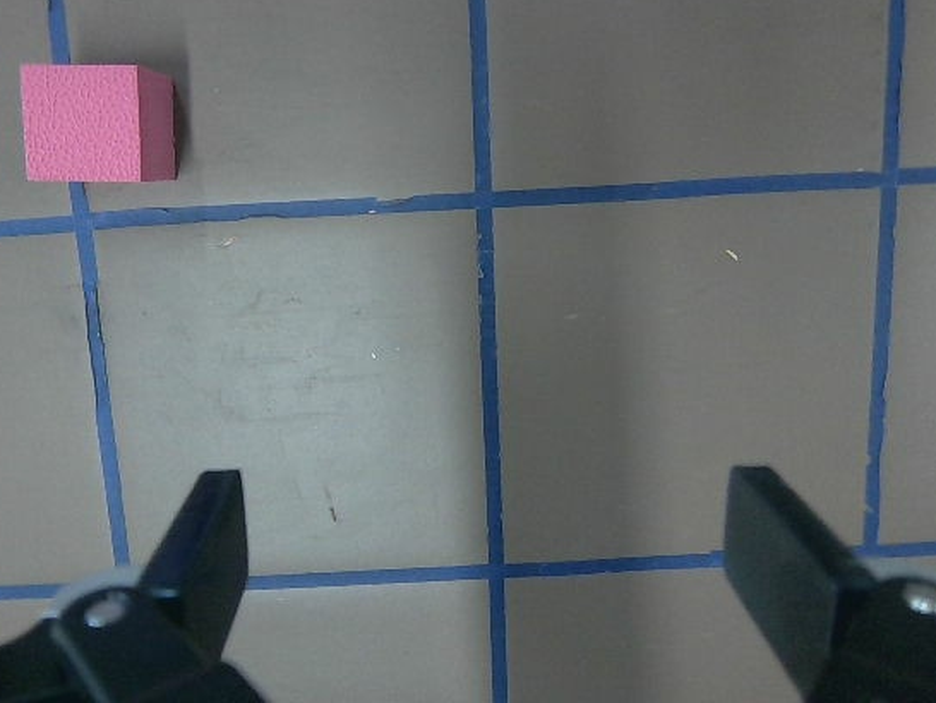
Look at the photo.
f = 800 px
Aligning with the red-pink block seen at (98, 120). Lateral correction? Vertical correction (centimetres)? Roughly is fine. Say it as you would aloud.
Nineteen centimetres to the left, seven centimetres up.

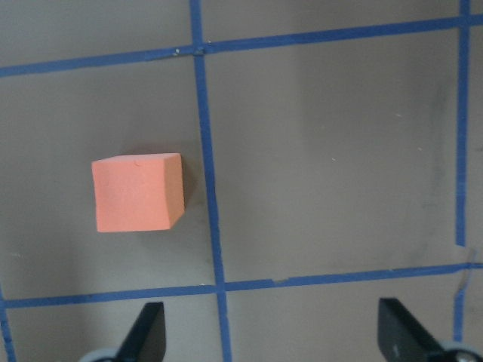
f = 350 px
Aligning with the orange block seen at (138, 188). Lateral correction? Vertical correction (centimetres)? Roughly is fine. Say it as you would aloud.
Ten centimetres to the left, four centimetres up.

